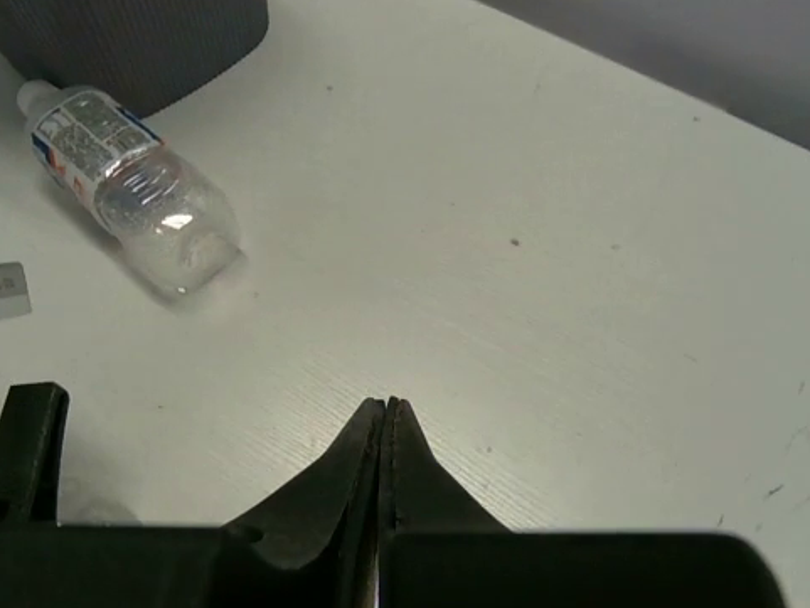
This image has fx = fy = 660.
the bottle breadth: 6.6 cm
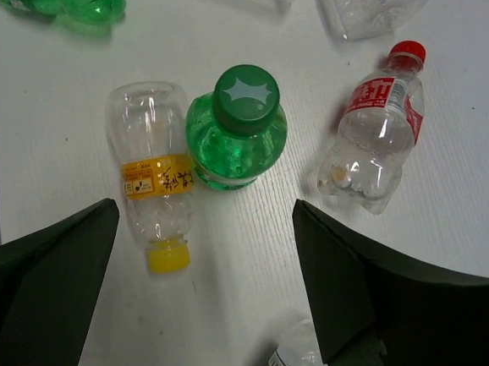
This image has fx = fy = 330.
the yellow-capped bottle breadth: 5.2 cm
